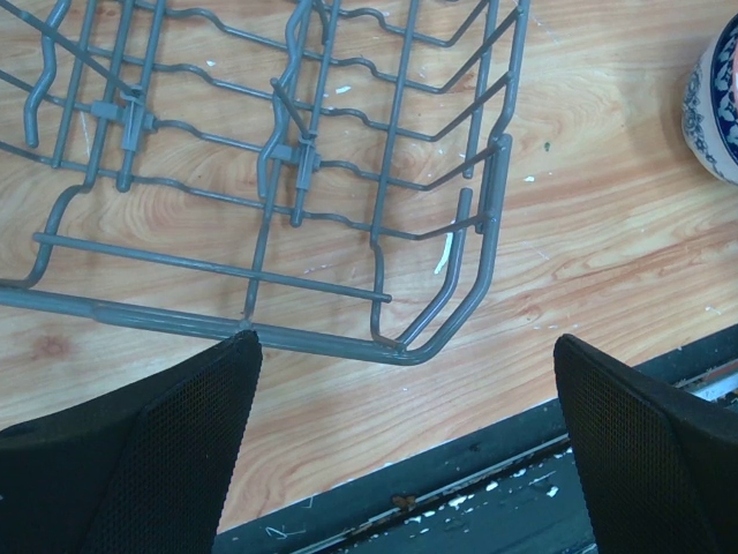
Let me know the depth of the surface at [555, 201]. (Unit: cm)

30.9 centimeters

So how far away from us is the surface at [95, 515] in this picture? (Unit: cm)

7.5 centimeters

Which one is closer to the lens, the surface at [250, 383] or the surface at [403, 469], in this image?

The surface at [250, 383]

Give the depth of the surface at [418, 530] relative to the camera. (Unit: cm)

28.2 centimeters

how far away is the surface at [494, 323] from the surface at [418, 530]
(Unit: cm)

12.7 centimeters

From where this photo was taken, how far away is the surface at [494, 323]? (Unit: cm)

29.7 centimeters

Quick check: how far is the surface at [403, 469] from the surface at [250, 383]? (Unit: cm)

17.4 centimeters

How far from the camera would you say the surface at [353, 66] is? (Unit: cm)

28.4 centimeters

